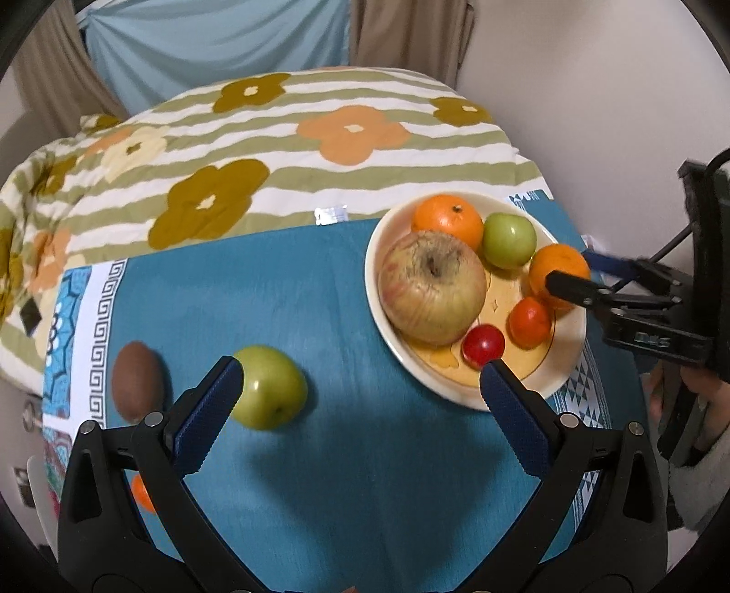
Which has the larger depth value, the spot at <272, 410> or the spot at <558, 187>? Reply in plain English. The farther one is the spot at <558, 187>.
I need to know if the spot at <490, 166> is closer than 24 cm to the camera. no
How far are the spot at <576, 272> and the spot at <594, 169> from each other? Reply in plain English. approx 71 cm
